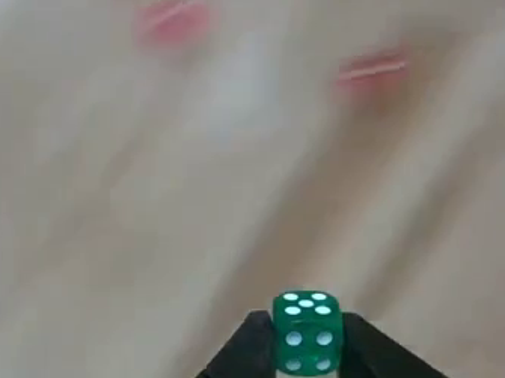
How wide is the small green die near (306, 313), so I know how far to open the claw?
0.5 in
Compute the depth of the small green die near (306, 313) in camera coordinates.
3.8 in
